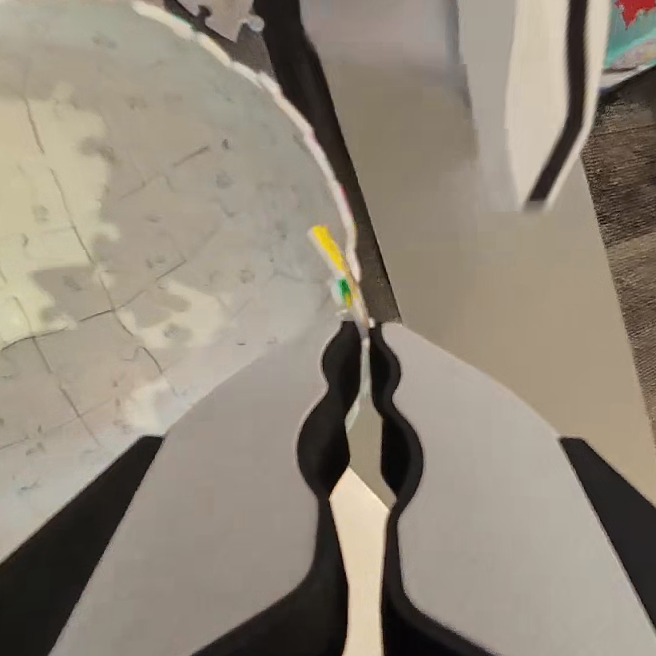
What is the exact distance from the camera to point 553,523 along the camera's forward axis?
77mm

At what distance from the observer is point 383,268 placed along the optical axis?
0.925 ft

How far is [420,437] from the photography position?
0.093m

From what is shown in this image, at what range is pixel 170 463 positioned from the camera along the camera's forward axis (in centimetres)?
8.9

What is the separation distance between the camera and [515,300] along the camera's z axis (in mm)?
321

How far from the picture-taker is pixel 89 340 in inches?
7.31

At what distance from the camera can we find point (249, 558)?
7.4 centimetres
